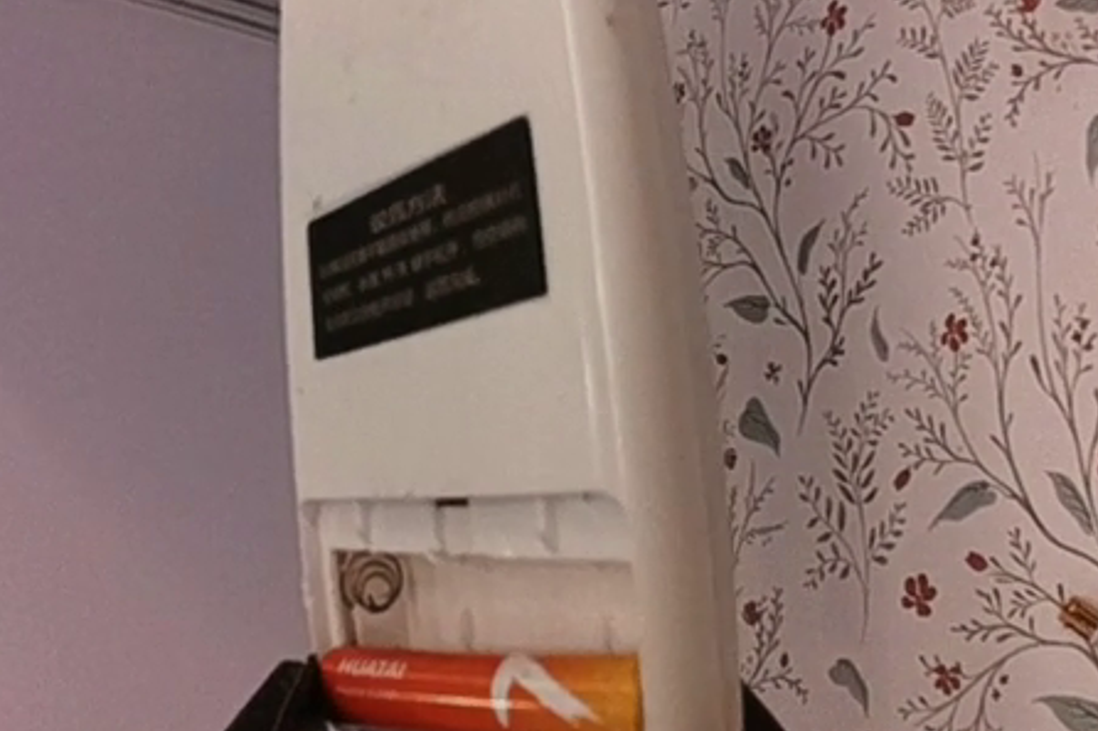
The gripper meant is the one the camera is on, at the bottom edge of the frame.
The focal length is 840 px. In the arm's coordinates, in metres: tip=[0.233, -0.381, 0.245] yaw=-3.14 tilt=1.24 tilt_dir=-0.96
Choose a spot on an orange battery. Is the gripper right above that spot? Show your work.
Orange battery: at (545, 705)
Spot straight below the gripper: (504, 708)
Error right in the image ≈ 0.023 m
Error up in the image ≈ 0.002 m
Image right, in the arm's axes = (cos(yaw), sin(yaw)) = (cos(-3.14), sin(-3.14)) = (-1.000, -0.002)
Image up, in the arm's axes = (-sin(yaw), cos(yaw)) = (0.002, -1.000)
Move = error right × image right + error up × image up = 0.023 × (-1.000, -0.002) + 0.002 × (0.002, -1.000) = (-0.023, -0.002) m
Goal = tip + move = (0.233, -0.381) + (-0.023, -0.002) = (0.210, -0.383) m
Distance to move = √((-0.023)² + (-0.002)²) = 0.023 m
Lined up (within 0.02 m)? 0.023 ≥ 0.02, so no
